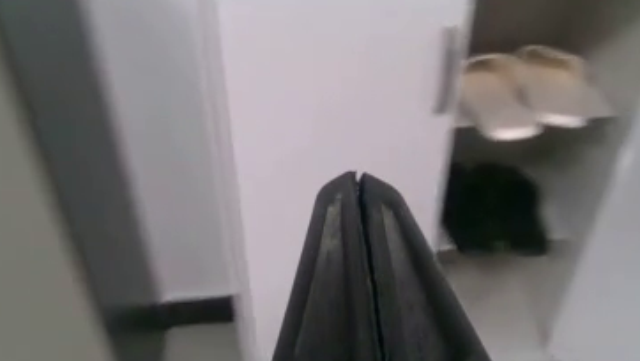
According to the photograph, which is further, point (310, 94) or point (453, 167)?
point (453, 167)

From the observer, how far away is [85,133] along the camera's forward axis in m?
0.673

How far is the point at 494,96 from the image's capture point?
674mm

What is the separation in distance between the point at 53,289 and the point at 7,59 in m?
0.273

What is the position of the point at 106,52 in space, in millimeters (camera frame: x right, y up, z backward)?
(-272, 162, -758)

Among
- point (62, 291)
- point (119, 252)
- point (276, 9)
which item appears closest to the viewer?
point (276, 9)

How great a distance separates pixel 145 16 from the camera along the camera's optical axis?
738mm

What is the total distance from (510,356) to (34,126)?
0.702 metres

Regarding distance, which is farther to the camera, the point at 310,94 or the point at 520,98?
the point at 520,98

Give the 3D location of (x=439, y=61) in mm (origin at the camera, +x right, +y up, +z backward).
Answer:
(105, 106, -539)

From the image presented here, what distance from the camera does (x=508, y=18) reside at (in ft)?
2.624

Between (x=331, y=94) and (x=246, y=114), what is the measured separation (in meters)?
0.079

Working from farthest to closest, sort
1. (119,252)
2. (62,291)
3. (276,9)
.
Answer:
1. (119,252)
2. (62,291)
3. (276,9)

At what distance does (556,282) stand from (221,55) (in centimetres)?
56.7

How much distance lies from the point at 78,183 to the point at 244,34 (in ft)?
0.892

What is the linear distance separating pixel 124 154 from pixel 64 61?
0.237 metres

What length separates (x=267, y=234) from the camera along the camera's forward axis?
634 millimetres

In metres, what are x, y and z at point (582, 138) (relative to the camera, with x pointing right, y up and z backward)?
(0.323, 0.051, -0.742)

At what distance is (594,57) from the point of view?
28.01 inches

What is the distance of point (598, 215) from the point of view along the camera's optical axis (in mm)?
690

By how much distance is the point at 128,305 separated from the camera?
0.803m

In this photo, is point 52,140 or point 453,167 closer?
point 52,140

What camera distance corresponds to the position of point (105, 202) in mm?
736
